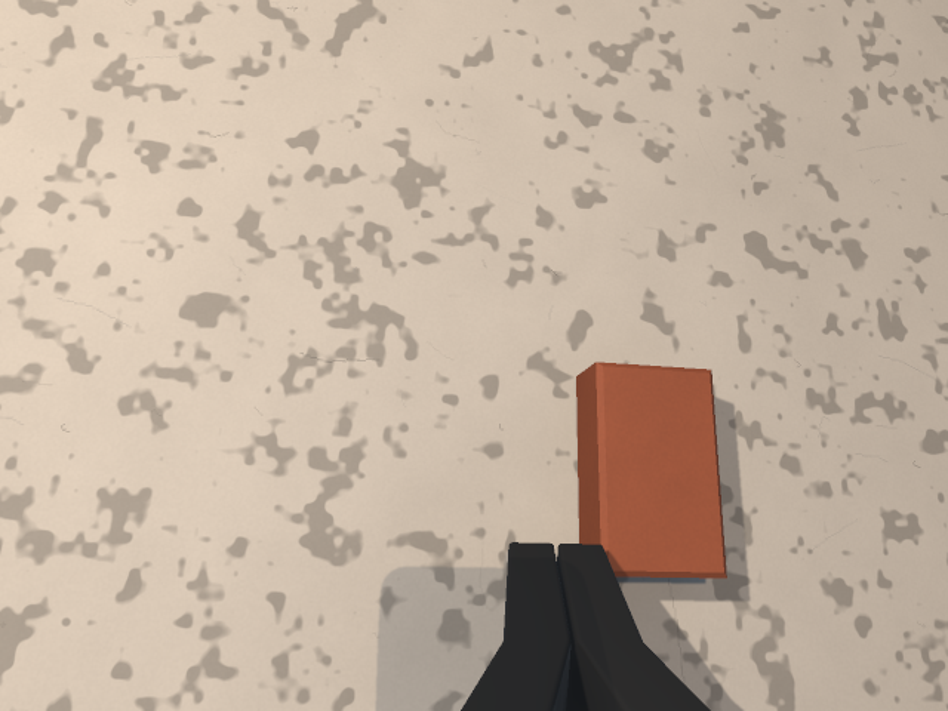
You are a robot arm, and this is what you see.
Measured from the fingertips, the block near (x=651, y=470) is three centimetres away.
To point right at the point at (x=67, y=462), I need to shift ten centimetres to the left and two centimetres up.
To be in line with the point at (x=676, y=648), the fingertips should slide three centimetres to the right.
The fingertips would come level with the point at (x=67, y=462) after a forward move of one centimetre.
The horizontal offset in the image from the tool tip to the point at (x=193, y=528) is eight centimetres to the left.
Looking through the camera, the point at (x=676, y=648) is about fifteen centimetres away.
